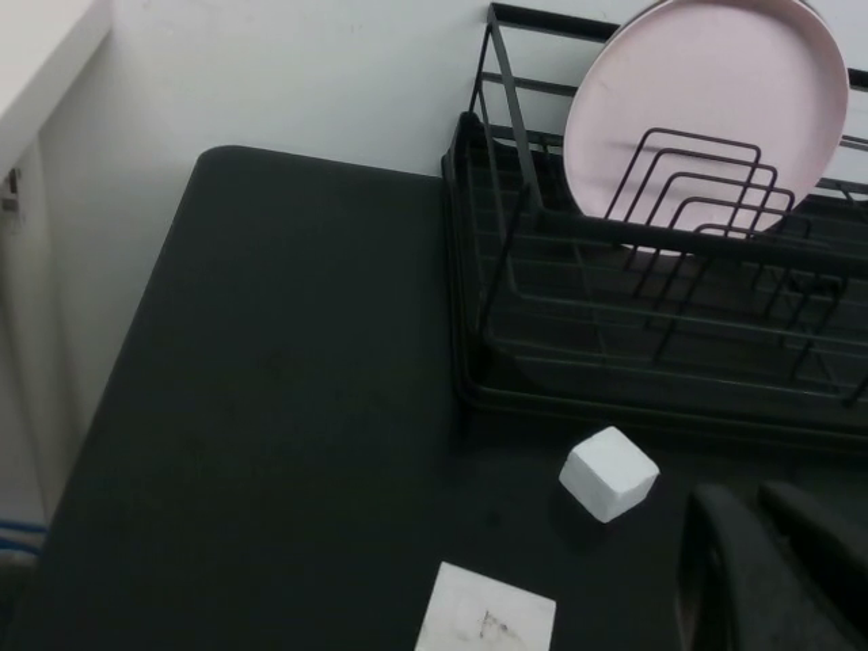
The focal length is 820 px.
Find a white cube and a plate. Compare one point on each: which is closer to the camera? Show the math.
White cube: pixel (606, 474), depth ≈ 42.2 cm
Plate: pixel (749, 73), depth ≈ 59.9 cm
Comparison: 42.2 < 59.9
Closer to the camera: white cube
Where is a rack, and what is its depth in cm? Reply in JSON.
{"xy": [692, 339], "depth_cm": 55.8}
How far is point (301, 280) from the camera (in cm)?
55.1
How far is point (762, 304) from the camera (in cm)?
60.7
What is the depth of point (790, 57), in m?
0.59
